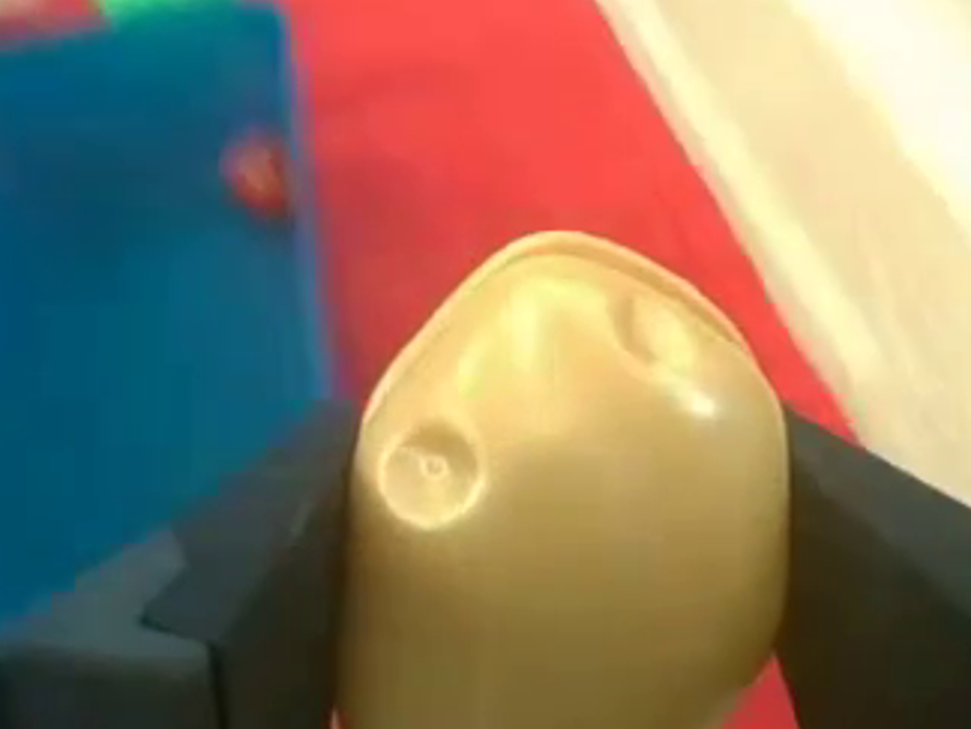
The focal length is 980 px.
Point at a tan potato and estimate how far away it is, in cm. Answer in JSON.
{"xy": [555, 571], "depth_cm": 8.2}
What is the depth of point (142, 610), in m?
0.06
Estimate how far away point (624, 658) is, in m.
0.08
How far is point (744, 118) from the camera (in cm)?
33.6
